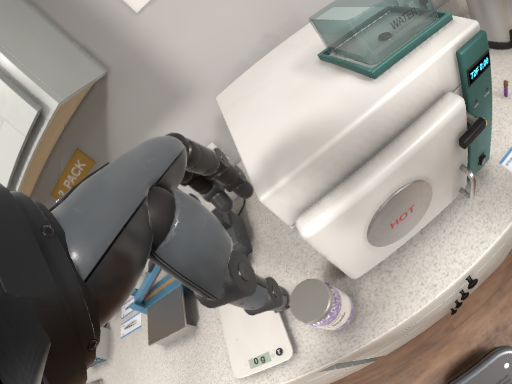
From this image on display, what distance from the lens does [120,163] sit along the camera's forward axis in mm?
83

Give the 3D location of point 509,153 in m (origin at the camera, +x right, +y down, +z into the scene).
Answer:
(0.560, -0.085, 0.341)

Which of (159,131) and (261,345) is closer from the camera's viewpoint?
(261,345)

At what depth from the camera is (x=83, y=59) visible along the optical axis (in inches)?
17.46

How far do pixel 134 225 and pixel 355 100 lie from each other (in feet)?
0.881

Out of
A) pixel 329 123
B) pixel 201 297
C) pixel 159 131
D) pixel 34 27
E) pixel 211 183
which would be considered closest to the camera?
pixel 201 297

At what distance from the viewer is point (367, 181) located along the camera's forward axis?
254 mm

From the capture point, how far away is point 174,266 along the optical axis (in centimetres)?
8.6

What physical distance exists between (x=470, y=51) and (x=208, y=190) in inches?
14.14

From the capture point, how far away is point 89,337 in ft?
0.144

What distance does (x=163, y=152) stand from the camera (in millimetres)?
102

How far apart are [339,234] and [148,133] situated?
614 mm

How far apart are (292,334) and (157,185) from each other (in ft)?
1.677

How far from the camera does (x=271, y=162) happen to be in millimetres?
292

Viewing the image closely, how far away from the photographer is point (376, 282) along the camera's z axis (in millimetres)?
433

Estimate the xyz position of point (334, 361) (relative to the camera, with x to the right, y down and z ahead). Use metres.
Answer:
(0.152, 0.329, 0.390)

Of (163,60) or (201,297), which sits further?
(163,60)

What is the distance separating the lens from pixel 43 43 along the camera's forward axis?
32.1 centimetres

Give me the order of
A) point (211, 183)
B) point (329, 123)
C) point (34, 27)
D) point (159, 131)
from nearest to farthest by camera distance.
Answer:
1. point (211, 183)
2. point (329, 123)
3. point (34, 27)
4. point (159, 131)

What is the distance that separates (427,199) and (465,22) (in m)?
0.266

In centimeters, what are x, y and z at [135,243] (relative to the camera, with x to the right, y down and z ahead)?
(-3.5, 1.5, 6.5)

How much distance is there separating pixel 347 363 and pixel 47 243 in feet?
2.741

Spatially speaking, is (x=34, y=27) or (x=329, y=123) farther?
(x=34, y=27)
